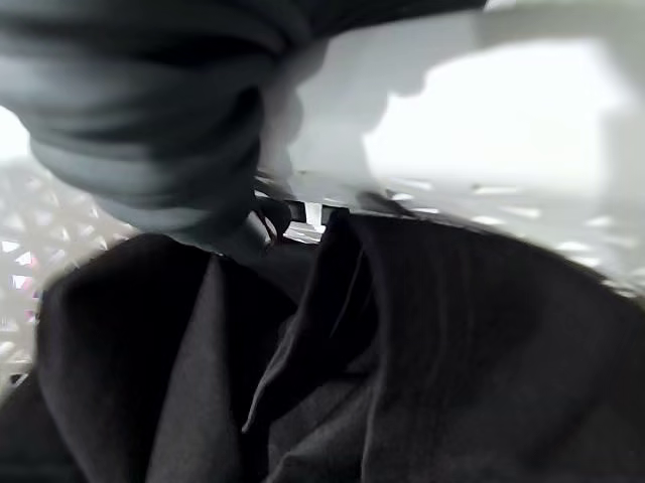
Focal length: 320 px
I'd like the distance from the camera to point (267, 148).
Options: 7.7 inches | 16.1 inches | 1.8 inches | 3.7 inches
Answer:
3.7 inches
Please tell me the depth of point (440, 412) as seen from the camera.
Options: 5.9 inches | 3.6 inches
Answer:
3.6 inches
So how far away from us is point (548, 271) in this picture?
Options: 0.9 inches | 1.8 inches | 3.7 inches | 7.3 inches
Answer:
3.7 inches
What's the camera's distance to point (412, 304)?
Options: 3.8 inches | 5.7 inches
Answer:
3.8 inches
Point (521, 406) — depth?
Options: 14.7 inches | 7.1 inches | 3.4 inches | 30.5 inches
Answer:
3.4 inches
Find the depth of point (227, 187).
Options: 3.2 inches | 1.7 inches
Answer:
3.2 inches
